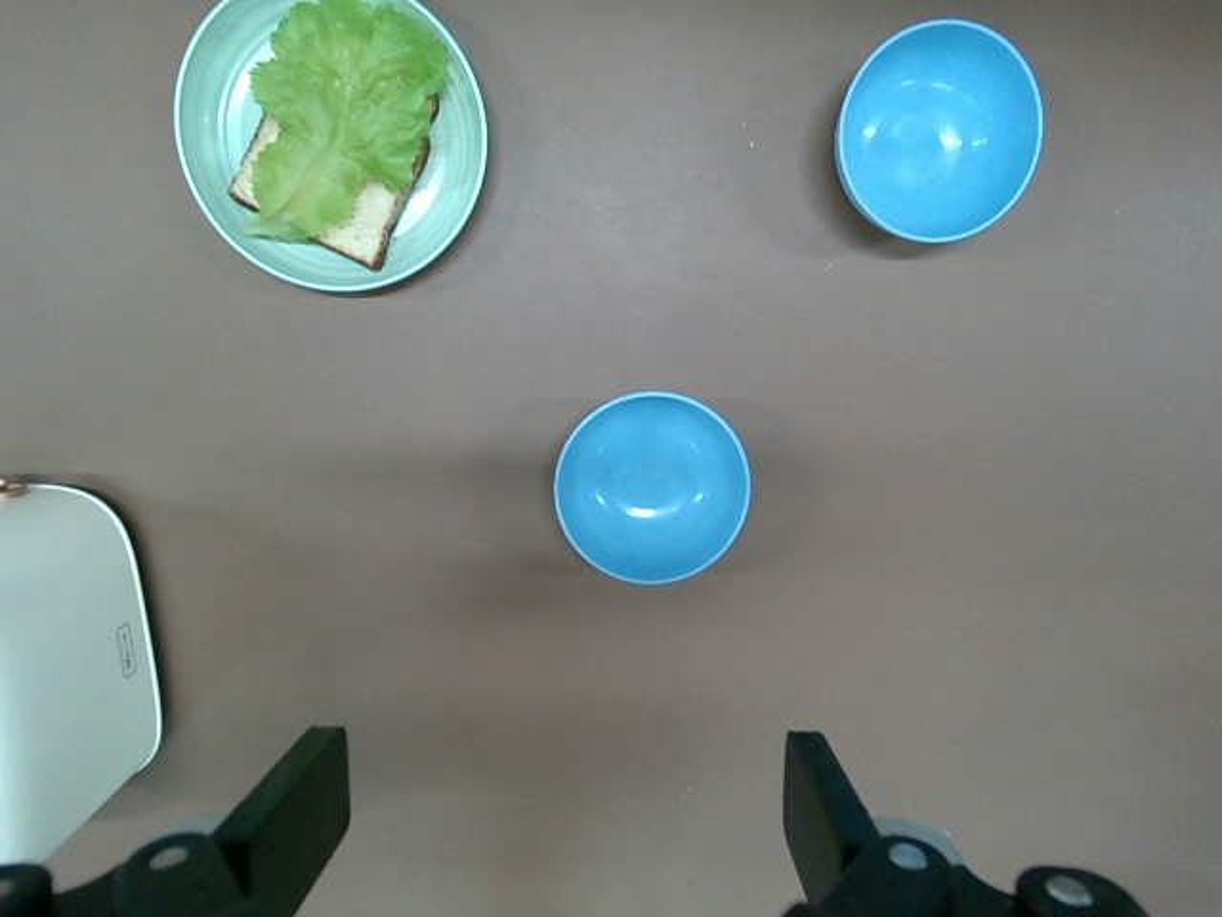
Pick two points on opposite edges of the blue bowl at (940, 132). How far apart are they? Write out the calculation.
Physical size ~ 13.2 cm
Edge pixels: (837, 130), (1041, 130)
Apparent size = 1041 - 837 = 204 px
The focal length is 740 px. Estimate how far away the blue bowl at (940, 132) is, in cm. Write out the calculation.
Depth = focal length * physical size / apparent size = 740 * 13.2 / 204 = 47.9 cm
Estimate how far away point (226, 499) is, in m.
0.542
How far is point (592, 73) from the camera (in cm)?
49.6
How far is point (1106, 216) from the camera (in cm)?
53.0
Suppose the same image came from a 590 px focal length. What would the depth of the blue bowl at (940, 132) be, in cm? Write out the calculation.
Depth = focal length * physical size / apparent size = 590 * 13.2 / 204 = 38.2 cm
